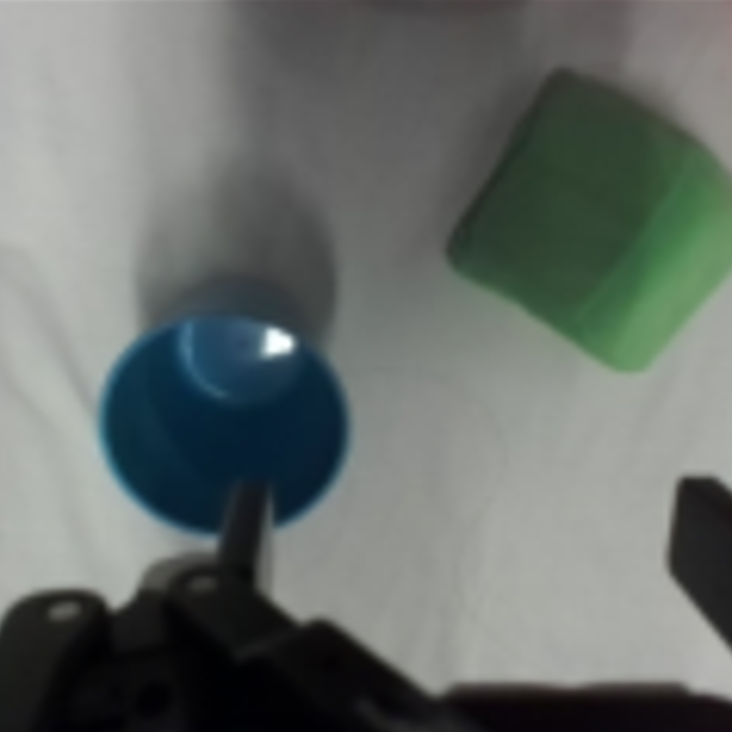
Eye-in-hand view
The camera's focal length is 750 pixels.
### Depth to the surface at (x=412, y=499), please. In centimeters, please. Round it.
35

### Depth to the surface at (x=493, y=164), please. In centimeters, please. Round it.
30

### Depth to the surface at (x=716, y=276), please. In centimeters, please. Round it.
30

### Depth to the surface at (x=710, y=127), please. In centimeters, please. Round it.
30

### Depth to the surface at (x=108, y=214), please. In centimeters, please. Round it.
30

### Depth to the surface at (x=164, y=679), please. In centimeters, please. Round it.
10

